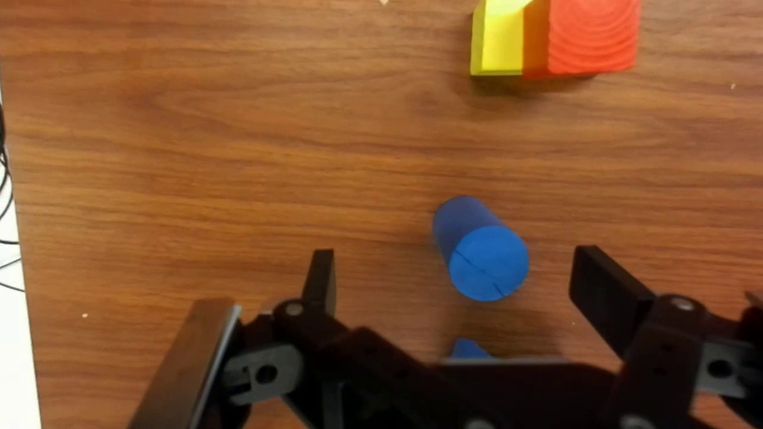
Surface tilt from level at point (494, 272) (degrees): 2
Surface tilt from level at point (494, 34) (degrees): 4
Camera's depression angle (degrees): 78
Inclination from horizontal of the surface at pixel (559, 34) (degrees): 4
